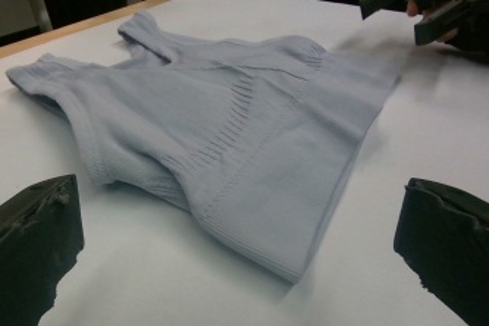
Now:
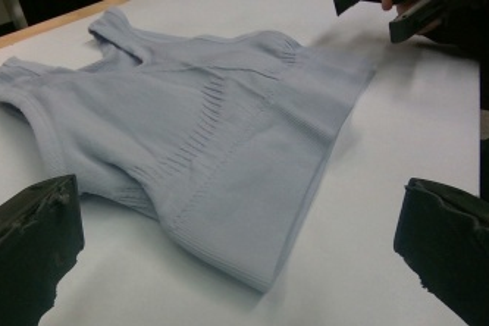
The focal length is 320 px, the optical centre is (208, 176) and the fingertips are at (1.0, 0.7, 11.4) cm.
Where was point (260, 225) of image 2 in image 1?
[289, 218]
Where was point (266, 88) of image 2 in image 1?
[295, 88]
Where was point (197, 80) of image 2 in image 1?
[227, 78]
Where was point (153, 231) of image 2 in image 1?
[182, 220]
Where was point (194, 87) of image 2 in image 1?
[224, 85]
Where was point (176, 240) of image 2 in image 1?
[207, 228]
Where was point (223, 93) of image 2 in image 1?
[253, 91]
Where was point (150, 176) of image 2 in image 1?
[182, 166]
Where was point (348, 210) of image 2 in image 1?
[376, 209]
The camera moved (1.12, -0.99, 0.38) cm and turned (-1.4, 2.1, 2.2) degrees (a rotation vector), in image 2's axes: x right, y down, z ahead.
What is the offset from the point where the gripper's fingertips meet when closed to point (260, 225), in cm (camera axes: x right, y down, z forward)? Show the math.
In image 1: (289, 218)
Lens distortion: small
With the camera's turn undone = (289, 218) rotated by (1.4, -2.1, -2.2) degrees = (278, 207)
Disparity in x = 278 - 260 = 18 px
Pixels from centre = 278 - 208 = 70 px
Depth = (focal length * move right - pixels from centre * move ahead) / disparity = (320 * 1.12 - 70 * 0.38) / 18 = (358.4 - 26.6) / 18 = 331.8 / 18 = 18.4 cm
Right of the camera = (x - centre x) * depth / focal length = (260 - 208) * 18.4 / 320 = 3.0 cm
Down from the camera = (y - centre y) * depth / focal length = (225 - 176) * 18.4 / 320 = 2.8 cm
Offset = (right, down, depth) - fingertips = (3.0, 2.8, 18.4) - (1.0, 0.7, 11.4) = (2.0, 2.1, 7.0) cm
Between the fingers? no
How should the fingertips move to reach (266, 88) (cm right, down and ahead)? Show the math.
In image 1: (295, 88)
Lens distortion: small
With the camera's turn undone = (295, 88) rotated by (1.4, -2.1, -2.2) degrees = (280, 77)
Disparity in x = 280 - 266 = 14 px
Pixels from centre = 280 - 208 = 72 px
Depth = (focal length * move right - pixels from centre * move ahead) / disparity = (320 * 1.12 - 72 * 0.38) / 14 = (358.4 - 27.36) / 14 = 331.04 / 14 = 23.6 cm
Right of the camera = (x - centre x) * depth / focal length = (266 - 208) * 23.6 / 320 = 4.3 cm
Down from the camera = (y - centre y) * depth / focal length = (88 - 176) * 23.6 / 320 = -6.5 cm
Offset = (right, down, depth) - fingertips = (4.3, -6.5, 23.6) - (1.0, 0.7, 11.4) = (3.3, -7.2, 12.2) cm
Between the fingers? no
